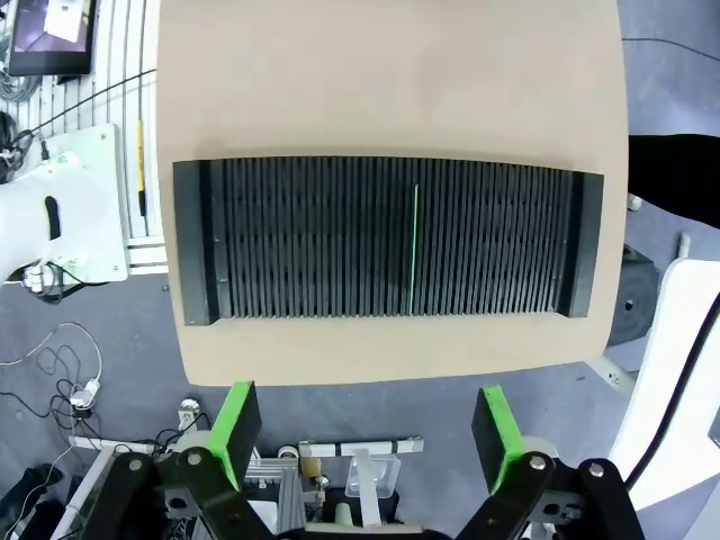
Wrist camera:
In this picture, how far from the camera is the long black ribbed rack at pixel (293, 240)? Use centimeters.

Approximately 42.7 centimeters.

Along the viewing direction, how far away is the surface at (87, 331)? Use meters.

Approximately 1.405 meters.

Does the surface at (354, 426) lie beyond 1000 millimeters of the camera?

Yep.

